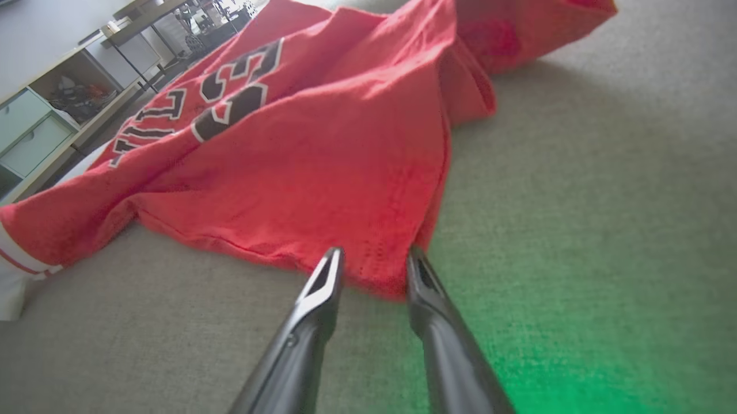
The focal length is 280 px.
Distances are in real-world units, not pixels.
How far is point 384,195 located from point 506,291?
0.060 m

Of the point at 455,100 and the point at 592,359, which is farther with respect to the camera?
the point at 455,100

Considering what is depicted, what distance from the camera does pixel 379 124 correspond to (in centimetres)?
12.2

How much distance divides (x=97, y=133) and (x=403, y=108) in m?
2.746

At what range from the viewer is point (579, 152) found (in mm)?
129

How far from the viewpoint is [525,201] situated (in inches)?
4.87

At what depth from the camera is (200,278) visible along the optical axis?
164 mm

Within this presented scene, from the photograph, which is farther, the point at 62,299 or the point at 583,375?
the point at 62,299

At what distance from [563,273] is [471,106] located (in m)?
0.088

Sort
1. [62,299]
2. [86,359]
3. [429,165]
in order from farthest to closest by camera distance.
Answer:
[62,299] > [86,359] > [429,165]

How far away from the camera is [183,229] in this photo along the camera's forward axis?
0.167 metres

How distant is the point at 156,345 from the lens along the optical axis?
0.149 metres

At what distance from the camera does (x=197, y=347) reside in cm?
14.0

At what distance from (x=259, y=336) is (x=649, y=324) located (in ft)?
0.479

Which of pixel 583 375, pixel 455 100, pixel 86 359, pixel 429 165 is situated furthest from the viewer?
pixel 86 359

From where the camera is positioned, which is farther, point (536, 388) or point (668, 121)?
point (668, 121)

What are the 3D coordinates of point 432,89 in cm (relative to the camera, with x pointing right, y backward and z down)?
(2.4, -10.9, -4.5)

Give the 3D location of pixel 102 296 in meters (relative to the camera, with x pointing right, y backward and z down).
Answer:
(-0.182, -0.190, 0.061)

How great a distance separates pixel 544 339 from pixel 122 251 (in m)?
0.270

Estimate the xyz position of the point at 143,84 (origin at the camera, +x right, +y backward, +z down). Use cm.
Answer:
(-183.4, -226.9, -100.7)

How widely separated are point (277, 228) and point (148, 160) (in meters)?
0.118

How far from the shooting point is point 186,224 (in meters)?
0.168

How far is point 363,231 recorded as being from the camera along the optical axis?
0.393ft
